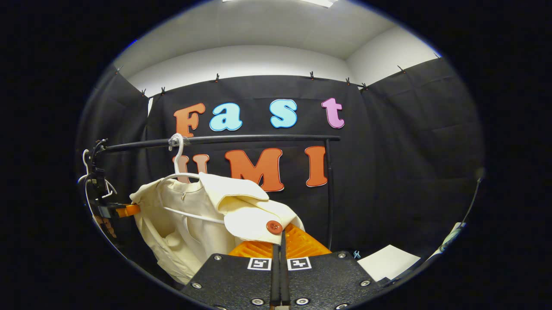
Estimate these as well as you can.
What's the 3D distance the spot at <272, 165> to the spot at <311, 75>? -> 1.104 m
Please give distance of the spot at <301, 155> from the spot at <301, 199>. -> 0.380 m
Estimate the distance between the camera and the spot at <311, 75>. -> 1.130 m
